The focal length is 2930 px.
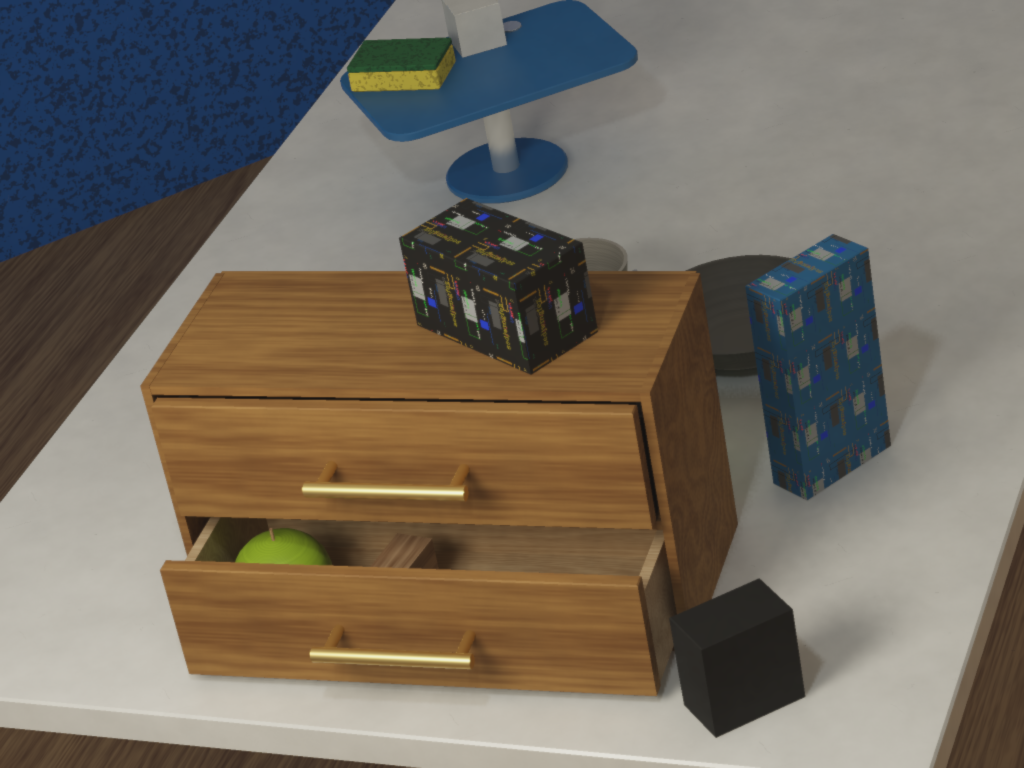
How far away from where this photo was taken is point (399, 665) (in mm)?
2057

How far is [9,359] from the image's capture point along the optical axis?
4523 millimetres

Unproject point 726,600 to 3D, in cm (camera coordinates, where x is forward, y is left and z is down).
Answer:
(201.8, -14.8, 14.9)

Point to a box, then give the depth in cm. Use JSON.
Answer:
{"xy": [499, 285], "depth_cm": 200.6}

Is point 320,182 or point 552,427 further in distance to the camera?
point 320,182

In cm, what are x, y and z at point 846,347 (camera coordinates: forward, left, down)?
(220.9, -25.2, -2.8)

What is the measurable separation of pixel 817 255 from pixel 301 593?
1.515 ft

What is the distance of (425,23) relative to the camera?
3083 millimetres

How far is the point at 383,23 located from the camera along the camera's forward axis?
3.100 metres

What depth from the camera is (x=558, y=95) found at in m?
2.890

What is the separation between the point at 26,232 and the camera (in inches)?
188.95

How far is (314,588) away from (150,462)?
15.68 inches

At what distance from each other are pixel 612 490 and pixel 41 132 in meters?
2.876

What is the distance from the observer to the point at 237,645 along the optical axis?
7.012 ft

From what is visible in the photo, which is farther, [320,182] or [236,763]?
[236,763]

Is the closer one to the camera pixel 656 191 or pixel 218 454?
pixel 218 454

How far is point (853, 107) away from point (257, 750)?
0.967m

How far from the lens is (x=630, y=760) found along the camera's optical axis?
6.622 feet
